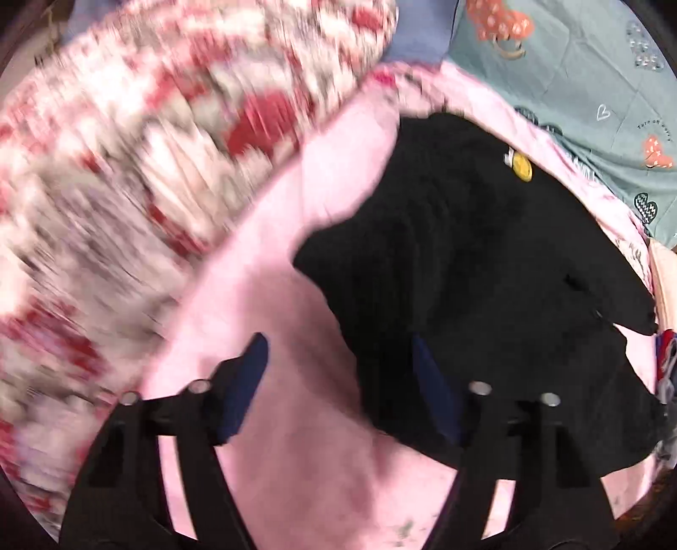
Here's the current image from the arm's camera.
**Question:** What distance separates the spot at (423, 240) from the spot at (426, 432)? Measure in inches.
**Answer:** Roughly 5.2 in in a straight line.

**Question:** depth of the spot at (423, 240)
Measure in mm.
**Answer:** 183 mm or so.

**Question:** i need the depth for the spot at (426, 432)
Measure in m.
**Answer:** 0.129 m.

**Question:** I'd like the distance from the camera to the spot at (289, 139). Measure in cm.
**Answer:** Roughly 20.9 cm.

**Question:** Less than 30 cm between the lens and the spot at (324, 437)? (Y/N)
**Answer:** Y.

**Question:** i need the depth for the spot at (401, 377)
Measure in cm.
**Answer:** That's 14.3 cm.

